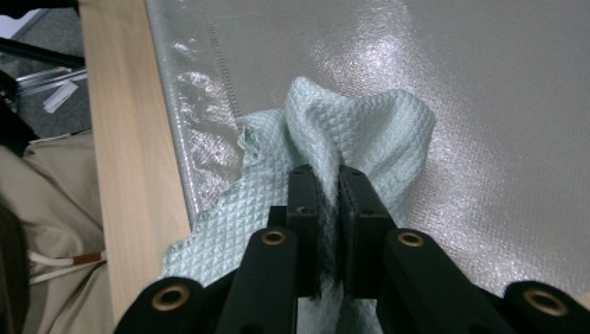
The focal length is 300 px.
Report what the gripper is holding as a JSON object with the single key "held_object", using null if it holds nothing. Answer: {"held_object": "light blue textured cloth"}
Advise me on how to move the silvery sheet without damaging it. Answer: Lift it gently by its edges and avoid creasing it or dragging anything sharp across it.
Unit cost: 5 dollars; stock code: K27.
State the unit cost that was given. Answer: The unit cost is 5 dollars.
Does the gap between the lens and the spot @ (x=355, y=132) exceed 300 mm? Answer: Nope.
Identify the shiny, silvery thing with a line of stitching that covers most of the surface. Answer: It is a silver, foil-like sheet or mat.
